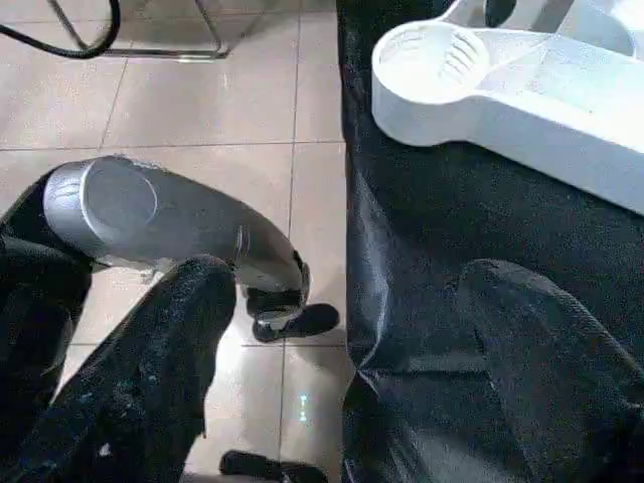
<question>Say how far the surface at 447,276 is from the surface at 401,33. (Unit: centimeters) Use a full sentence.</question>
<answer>In the real scene, the surface at 447,276 and the surface at 401,33 are separated by 12.5 cm, point to point.</answer>
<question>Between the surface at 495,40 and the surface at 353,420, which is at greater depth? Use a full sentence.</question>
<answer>Between the surface at 353,420 and the surface at 495,40, the one that lies farther from the camera is the surface at 495,40.</answer>
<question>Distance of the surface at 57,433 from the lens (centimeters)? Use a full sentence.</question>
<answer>The distance between the camera and the surface at 57,433 comes out to 5.2 cm.</answer>
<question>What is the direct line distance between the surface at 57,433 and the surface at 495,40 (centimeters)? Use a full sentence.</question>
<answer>In the real scene, the surface at 57,433 and the surface at 495,40 are separated by 24.2 cm, point to point.</answer>
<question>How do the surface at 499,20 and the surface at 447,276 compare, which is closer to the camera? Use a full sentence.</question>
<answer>The surface at 499,20 and the surface at 447,276 differ in depth, and the closer of them is the surface at 447,276.</answer>
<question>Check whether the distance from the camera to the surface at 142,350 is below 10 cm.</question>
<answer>Yep.</answer>
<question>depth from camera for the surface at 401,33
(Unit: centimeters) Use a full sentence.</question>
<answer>From the lens, the surface at 401,33 is about 20.2 cm away.</answer>
